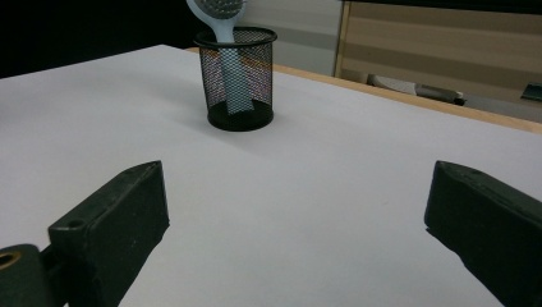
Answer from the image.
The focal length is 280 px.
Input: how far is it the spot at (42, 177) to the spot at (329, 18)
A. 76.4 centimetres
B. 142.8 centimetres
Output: B
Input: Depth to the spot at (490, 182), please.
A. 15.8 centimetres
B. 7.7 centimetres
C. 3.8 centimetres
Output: B
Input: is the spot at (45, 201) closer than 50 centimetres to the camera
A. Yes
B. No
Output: A
